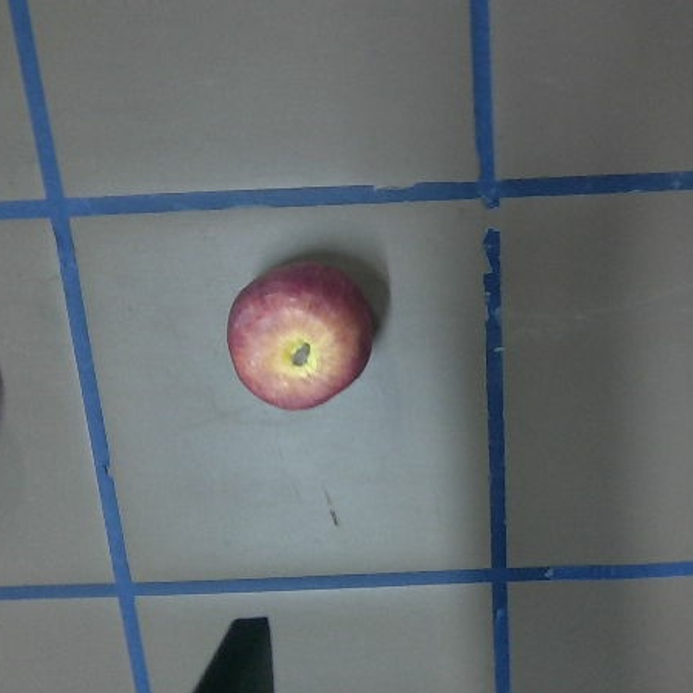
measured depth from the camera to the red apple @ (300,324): 34.9 cm
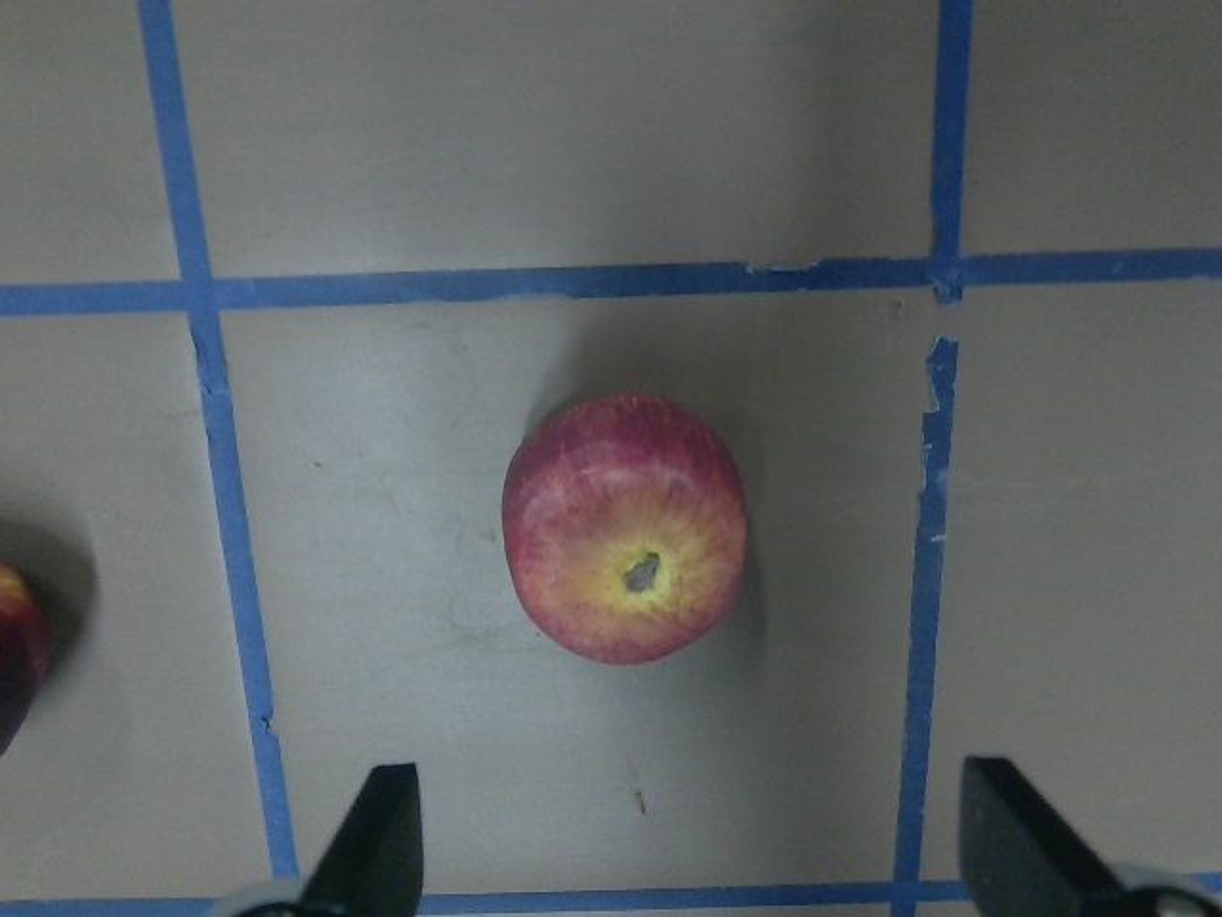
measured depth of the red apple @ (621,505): 23.5 cm
